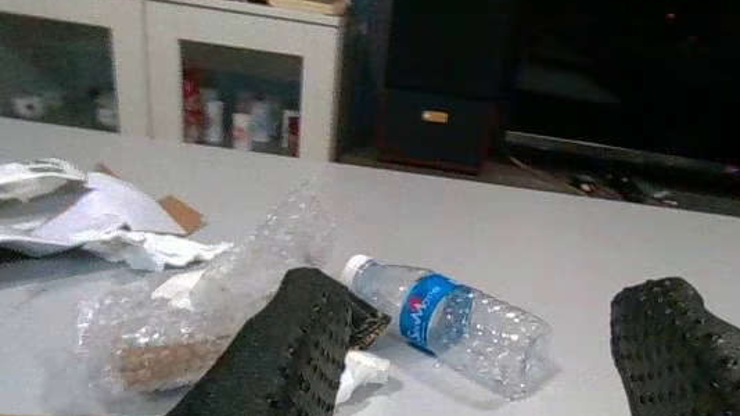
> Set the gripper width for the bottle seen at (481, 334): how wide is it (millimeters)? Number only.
47
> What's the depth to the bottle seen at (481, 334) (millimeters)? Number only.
339
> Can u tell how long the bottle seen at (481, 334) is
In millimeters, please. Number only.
155
